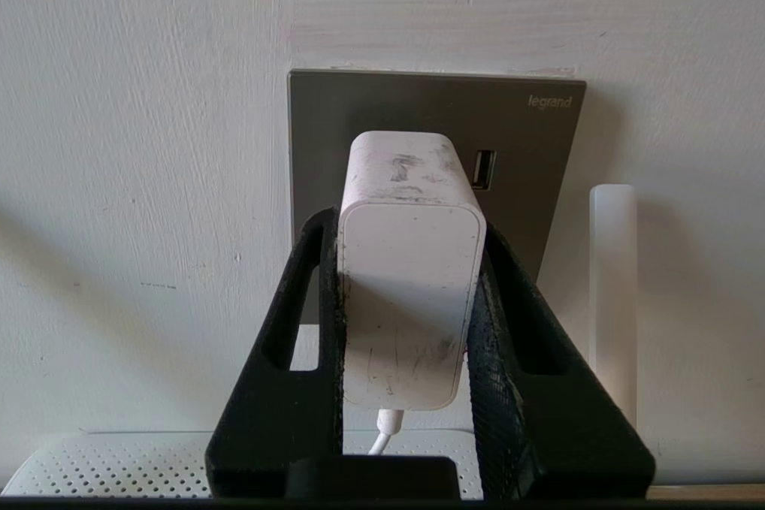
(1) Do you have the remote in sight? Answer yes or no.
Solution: no
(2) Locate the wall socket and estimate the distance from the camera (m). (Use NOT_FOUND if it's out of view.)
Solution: (536, 142), 0.148 m
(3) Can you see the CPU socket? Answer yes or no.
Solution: no
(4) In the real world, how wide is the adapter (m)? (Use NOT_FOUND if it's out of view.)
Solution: roughly 0.029 m
